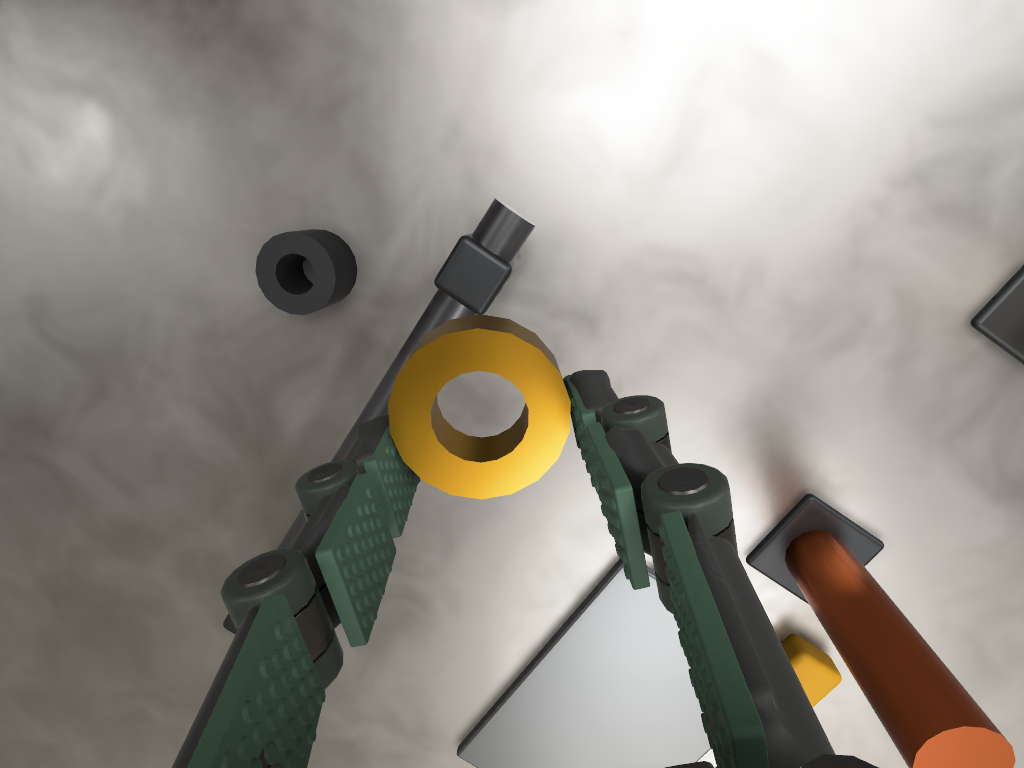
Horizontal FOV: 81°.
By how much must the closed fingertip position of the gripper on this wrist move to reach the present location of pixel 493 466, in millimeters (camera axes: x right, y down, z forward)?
(1, 3, 5)

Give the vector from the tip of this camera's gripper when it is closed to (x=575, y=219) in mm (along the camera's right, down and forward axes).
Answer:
(37, -100, 116)

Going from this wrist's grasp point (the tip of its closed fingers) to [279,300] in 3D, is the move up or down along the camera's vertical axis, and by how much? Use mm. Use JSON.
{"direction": "up", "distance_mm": 60}

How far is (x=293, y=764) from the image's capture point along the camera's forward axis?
0.306ft

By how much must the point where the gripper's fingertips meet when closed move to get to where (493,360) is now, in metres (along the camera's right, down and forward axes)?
(0.001, -0.027, -0.006)

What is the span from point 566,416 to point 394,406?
4.9cm

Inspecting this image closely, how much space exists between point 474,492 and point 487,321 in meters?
0.050

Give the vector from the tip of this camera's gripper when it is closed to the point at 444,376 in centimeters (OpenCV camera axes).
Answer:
(-1.2, -2.3, -0.4)

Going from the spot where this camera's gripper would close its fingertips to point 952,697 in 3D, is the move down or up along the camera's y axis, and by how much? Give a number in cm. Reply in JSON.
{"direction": "down", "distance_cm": 8.8}

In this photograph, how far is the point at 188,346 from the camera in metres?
0.321

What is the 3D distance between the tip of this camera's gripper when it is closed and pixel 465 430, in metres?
0.154

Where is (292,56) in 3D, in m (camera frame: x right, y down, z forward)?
(-0.101, -0.151, 0.275)

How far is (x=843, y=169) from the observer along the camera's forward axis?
26.9cm

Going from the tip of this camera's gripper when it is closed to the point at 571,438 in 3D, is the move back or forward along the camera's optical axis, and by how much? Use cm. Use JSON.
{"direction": "forward", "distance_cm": 14.9}

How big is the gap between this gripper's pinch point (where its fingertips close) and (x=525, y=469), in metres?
0.012

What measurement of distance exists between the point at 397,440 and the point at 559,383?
4.9 cm

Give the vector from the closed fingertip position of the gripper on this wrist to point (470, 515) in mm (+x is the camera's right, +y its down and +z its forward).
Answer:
(-17, 53, 167)

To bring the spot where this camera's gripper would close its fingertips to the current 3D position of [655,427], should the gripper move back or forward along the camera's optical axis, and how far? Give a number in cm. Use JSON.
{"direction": "back", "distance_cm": 2.7}

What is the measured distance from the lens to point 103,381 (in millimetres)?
332

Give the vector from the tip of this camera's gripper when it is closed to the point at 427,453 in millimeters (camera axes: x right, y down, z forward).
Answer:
(-18, -1, 3)
